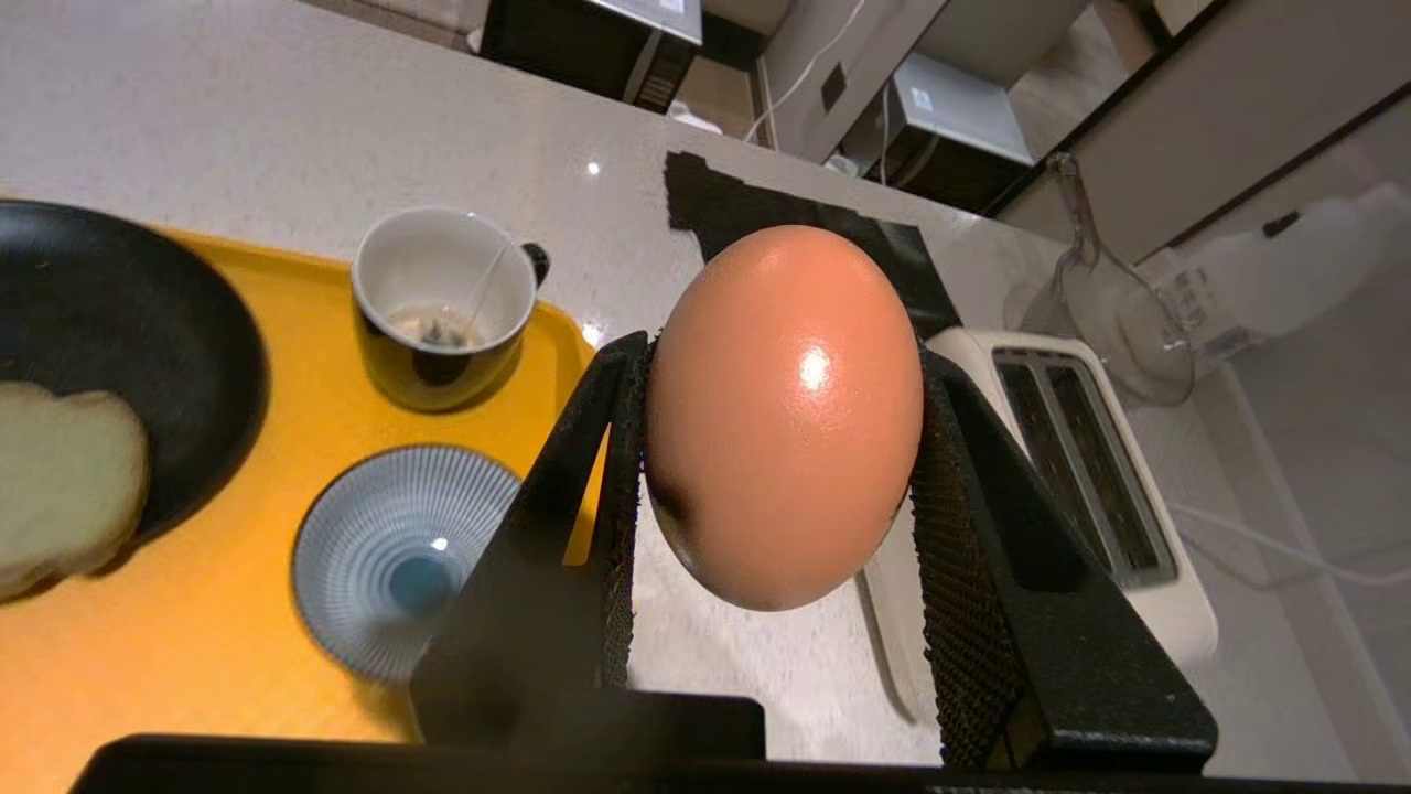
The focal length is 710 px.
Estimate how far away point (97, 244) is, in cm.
35.1
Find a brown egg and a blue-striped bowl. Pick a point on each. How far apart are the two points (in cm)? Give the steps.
Brown egg: pixel (786, 365), depth ≈ 10.0 cm
Blue-striped bowl: pixel (404, 516), depth ≈ 33.6 cm
Difference in the image plane ≈ 16.6 cm
Depth difference = 33.6 - 10.0 = 23.6 cm
Distance = sqrt(difference in the image plane^2 + depth difference^2) = sqrt(16.6^2 + 23.6^2) = 28.9 cm
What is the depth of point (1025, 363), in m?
0.39
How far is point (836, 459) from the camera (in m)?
0.10
